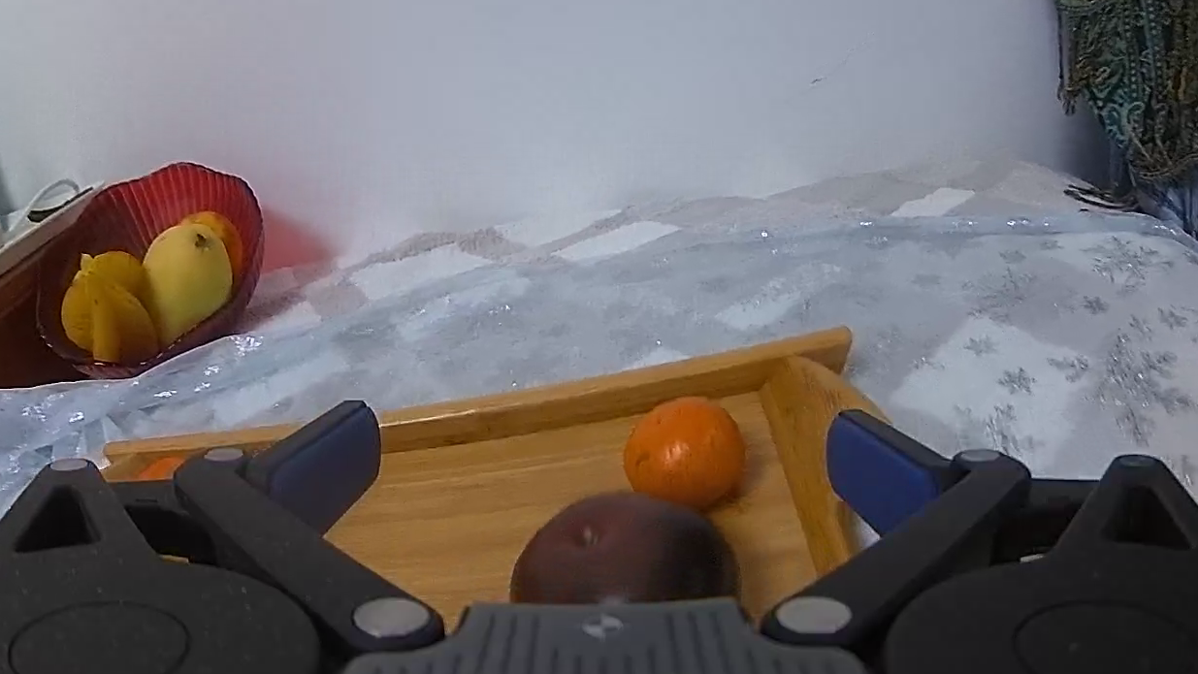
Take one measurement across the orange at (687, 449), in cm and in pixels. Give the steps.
Physical span: about 4.1 cm
Endpoints: (632, 433), (744, 467)
Apparent span = sqrt((744 - 632)^2 + (467 - 433)^2) = 117 px
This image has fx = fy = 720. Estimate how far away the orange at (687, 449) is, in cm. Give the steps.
Depth = focal length * physical span / apparent span = 720 * 4.1 / 117 = 25.2 cm
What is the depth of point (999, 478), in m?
0.080
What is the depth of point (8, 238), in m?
0.511
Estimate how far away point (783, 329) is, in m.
0.360
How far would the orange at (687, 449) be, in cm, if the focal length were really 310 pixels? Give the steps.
Depth = focal length * physical span / apparent span = 310 * 4.1 / 117 = 10.9 cm
